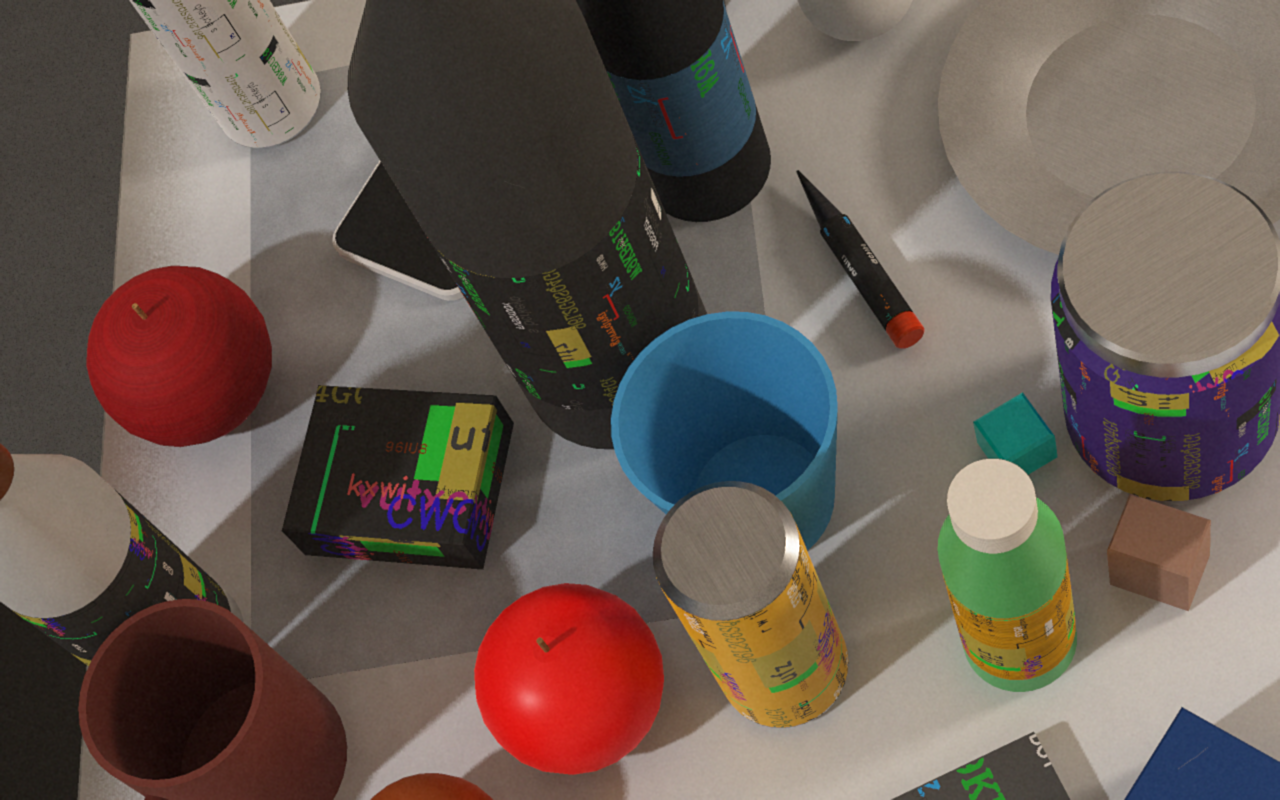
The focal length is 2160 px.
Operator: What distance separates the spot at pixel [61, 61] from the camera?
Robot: 235.5 cm
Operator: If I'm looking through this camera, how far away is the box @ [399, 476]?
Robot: 92.4 cm
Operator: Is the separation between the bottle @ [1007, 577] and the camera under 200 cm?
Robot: yep
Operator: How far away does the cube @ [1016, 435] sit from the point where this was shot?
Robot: 87.5 cm
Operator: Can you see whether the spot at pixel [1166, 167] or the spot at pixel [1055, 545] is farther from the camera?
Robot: the spot at pixel [1166, 167]
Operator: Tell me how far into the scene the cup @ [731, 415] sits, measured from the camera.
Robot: 91.0 cm
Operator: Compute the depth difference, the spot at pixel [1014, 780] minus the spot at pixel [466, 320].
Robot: -16.2 cm
